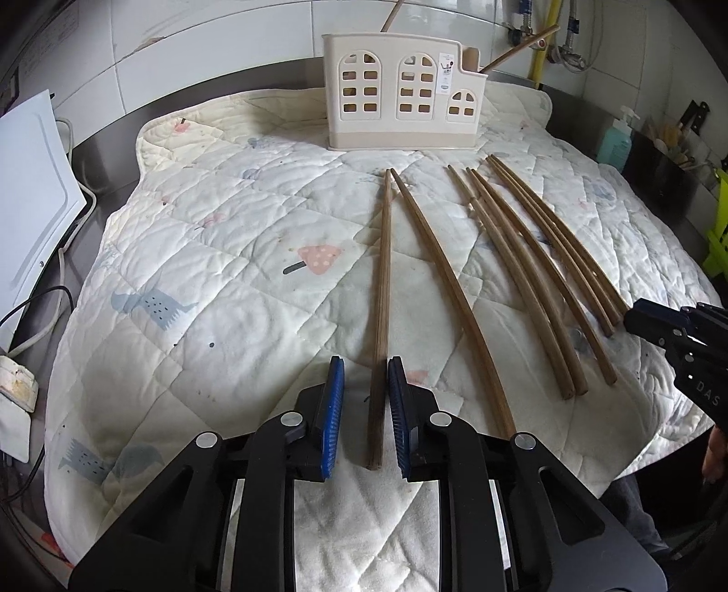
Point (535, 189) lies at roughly 9.9 inches from the camera.
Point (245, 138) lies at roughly 13.3 inches from the camera.
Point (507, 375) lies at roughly 4.9 inches from the camera.
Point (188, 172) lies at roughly 11.2 inches from the camera.
